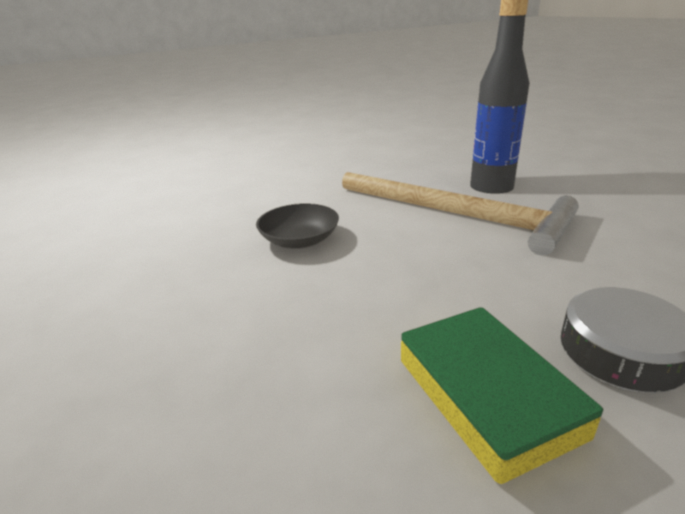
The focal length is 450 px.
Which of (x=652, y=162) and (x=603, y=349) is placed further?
(x=652, y=162)

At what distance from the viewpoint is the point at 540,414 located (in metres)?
0.265

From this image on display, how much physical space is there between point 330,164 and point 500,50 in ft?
1.021

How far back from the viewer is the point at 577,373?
328mm

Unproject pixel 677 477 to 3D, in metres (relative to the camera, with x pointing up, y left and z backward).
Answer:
(-0.125, -0.190, -0.257)

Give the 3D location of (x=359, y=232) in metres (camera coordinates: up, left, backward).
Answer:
(0.029, -0.020, -0.537)

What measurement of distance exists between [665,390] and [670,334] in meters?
0.037

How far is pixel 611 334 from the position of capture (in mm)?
311

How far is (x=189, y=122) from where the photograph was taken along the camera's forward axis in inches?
42.29

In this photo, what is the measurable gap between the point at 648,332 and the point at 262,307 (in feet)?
0.993

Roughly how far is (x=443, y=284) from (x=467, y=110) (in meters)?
0.734

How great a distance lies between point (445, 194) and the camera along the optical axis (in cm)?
56.2

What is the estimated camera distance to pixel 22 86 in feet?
5.597

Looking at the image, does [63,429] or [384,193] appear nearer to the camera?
[63,429]

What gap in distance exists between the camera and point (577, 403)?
0.888 feet

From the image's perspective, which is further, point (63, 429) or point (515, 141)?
point (515, 141)

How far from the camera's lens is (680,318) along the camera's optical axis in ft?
1.056

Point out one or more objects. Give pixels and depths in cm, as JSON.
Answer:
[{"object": "can", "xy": [626, 339], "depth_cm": 30.5}, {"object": "hammer", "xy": [477, 208], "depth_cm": 53.8}, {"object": "bottle", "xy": [502, 105], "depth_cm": 55.9}, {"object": "bowl", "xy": [297, 224], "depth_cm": 55.2}]
